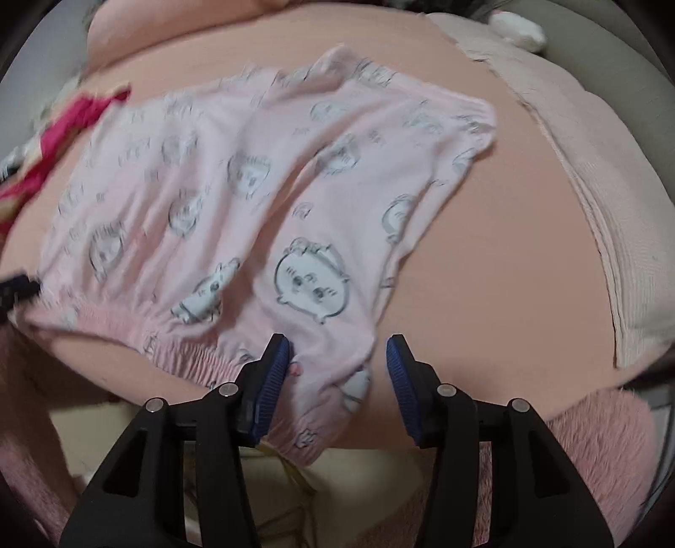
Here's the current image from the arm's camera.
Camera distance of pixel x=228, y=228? Depth: 15.6 cm.
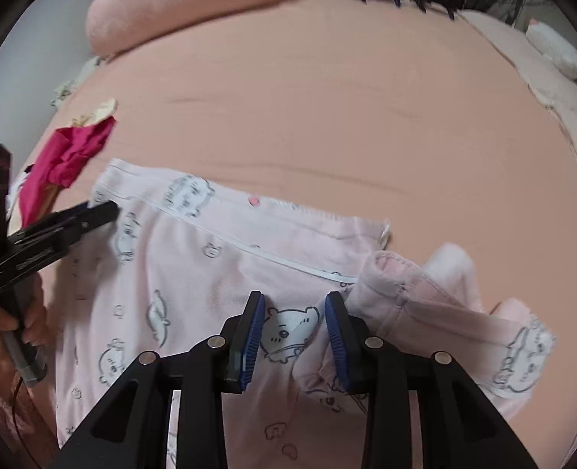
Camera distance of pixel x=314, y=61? Depth: 24.4 cm.
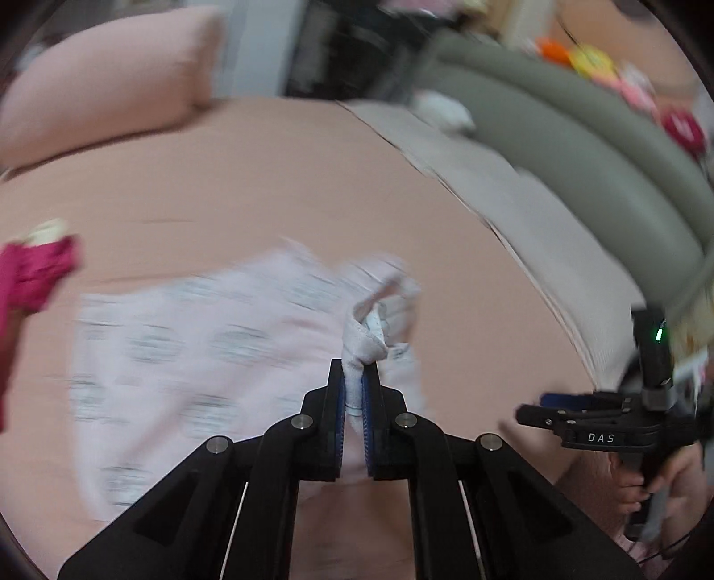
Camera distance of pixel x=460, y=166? Depth: 69.6 cm.
